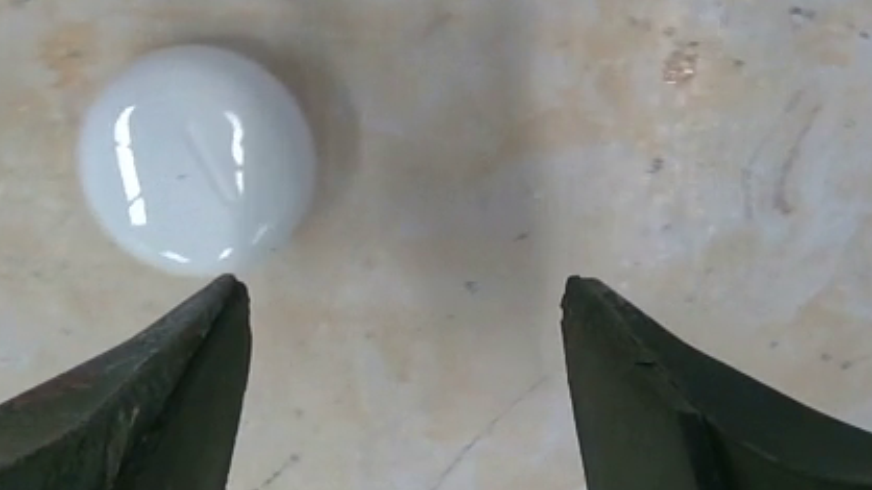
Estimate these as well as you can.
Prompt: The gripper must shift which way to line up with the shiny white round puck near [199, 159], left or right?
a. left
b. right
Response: a

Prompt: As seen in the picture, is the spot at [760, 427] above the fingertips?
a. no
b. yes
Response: a

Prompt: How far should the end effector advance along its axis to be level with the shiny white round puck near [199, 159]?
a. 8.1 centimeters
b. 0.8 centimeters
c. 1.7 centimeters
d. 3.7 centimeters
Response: d

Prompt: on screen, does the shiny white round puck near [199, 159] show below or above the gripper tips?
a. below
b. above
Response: b

